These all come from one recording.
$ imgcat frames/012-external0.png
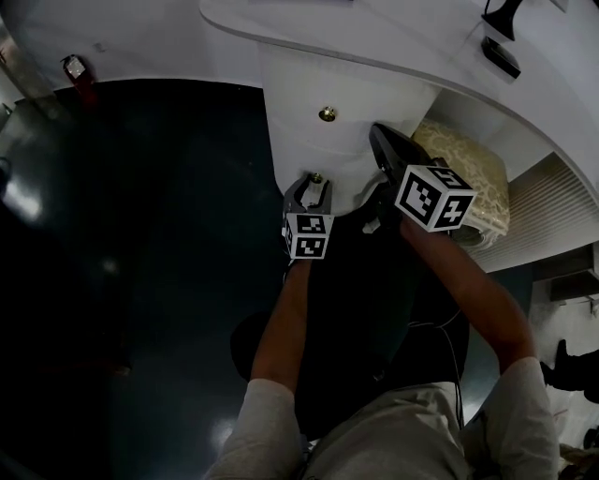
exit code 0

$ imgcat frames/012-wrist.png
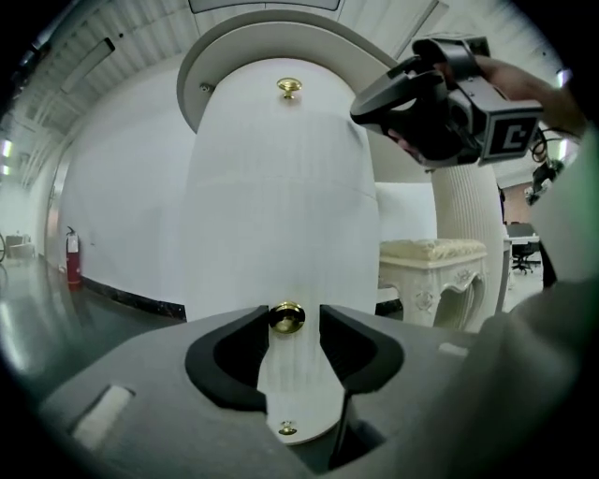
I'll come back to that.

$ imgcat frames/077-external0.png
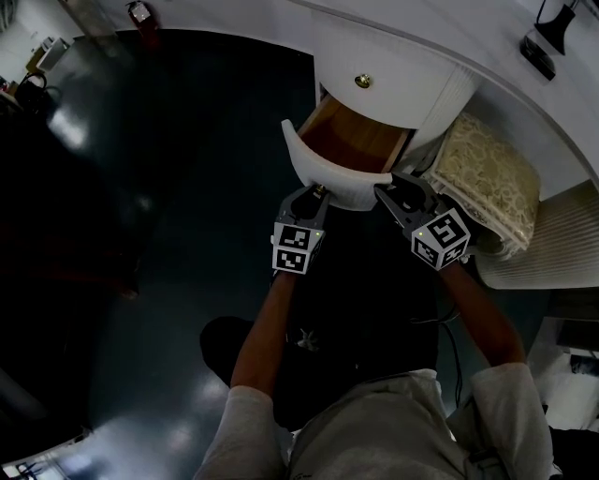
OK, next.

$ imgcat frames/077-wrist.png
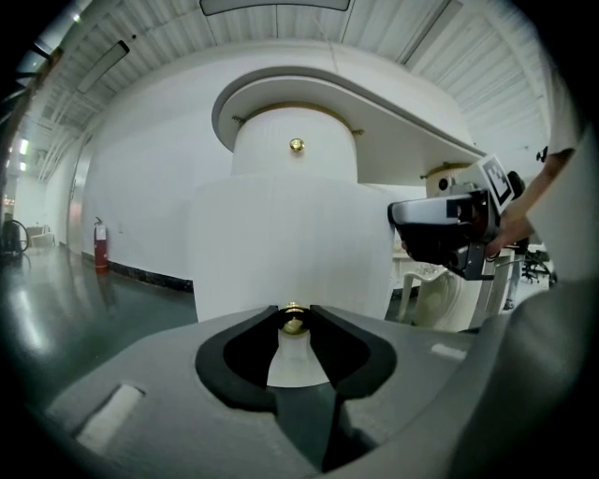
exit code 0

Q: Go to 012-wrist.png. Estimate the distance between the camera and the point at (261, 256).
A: 116 mm
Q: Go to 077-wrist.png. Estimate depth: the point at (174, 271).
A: 745 mm
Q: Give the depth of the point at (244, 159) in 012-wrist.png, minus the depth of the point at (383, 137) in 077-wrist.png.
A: -217 mm
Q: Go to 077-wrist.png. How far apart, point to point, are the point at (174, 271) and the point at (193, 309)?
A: 338 mm
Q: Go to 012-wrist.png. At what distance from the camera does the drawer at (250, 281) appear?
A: 114 mm
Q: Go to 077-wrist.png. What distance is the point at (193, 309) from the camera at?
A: 597 mm
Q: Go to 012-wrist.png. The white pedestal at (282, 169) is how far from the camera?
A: 123 mm
